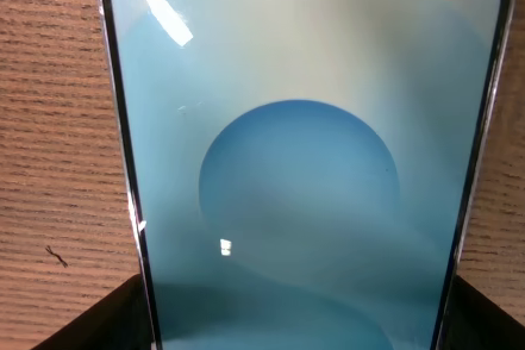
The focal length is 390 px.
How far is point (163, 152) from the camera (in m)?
0.074
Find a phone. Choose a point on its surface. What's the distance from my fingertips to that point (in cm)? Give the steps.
Where the fingertips would meet: pixel (297, 295), depth: about 9.5 cm
Phone: pixel (306, 56), depth: about 6.7 cm
Forward = object depth - fingertip depth = 6.7 - 9.5 = -2.8 cm
Right of the fingertips: about 0.2 cm
Down from the fingertips: about -5.2 cm
Straight-line distance = sqrt(forward^2 + right^2 + down^2) = sqrt((-2.8)^2 + 0.2^2 + (-5.2)^2) = 5.9 cm
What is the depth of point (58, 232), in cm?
9.2
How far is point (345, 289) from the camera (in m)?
0.085
